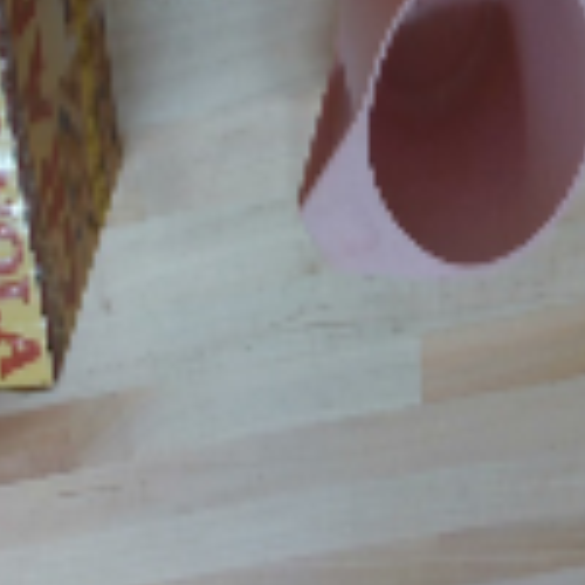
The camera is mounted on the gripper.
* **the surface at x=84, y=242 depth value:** 25.2 centimeters
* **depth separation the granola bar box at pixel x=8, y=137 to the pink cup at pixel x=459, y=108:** 11.3 centimeters
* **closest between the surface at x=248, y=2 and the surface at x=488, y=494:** the surface at x=248, y=2
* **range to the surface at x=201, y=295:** 34.9 centimeters
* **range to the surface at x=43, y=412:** 37.2 centimeters
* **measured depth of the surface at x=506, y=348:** 36.6 centimeters
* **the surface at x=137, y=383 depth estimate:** 36.7 centimeters
